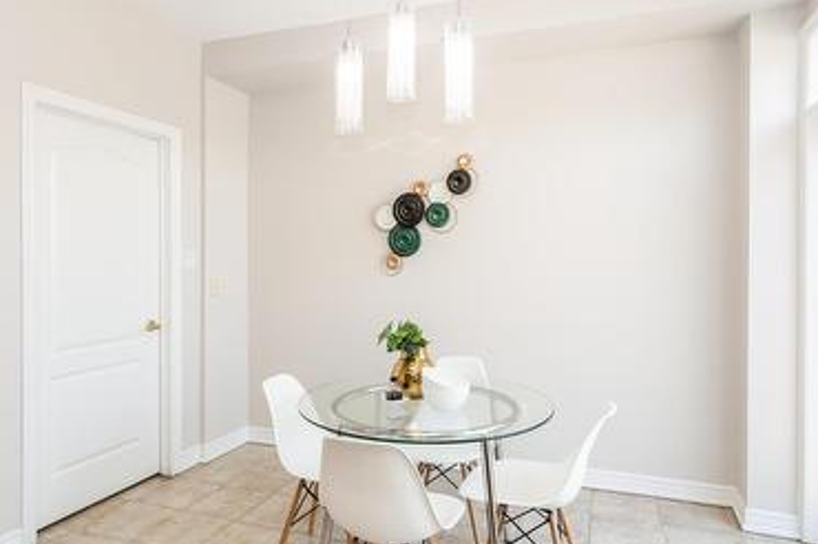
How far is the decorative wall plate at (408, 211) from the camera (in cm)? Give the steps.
Endpoints: (408, 191), (408, 227)
Real span ≈ 21.6 cm
Span in the image = 227 − 191 = 36 px
Focal length ≈ 530 px
Distance = focal length × real span / span in the image = 530 × 21.6 / 36 = 318.0 cm
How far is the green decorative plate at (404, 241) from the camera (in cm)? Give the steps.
Endpoints: (387, 241), (421, 241)
Real span ≈ 21.5 cm
Span in the image = 421 − 387 = 34 px
Distance = focal length × real span / span in the image = 530 × 21.5 / 34 = 335.1 cm
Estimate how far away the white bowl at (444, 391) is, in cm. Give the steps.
Endpoints: (423, 387), (472, 387)
Real span ≈ 18.8 cm
Span in the image = 472 − 423 = 49 px
Distance = focal length × real span / span in the image = 530 × 18.8 / 49 = 203.3 cm
